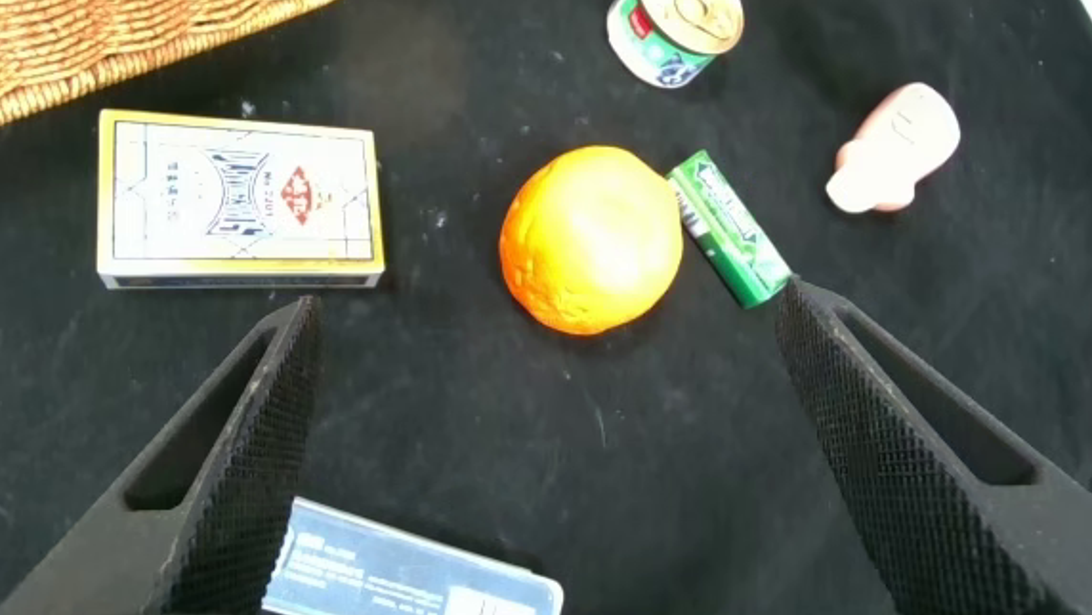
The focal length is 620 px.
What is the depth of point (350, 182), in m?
0.240
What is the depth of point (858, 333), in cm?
10.2
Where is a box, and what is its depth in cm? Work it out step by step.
Location: (237, 197)
Opposite edges: (240, 121), (240, 287)
Size in the image = 287 − 121 = 166 px
True size ≈ 6.3 cm
Depth = focal length × true size / size in the image = 620 × 6.3 / 166 = 23.5 cm
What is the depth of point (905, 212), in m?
0.387
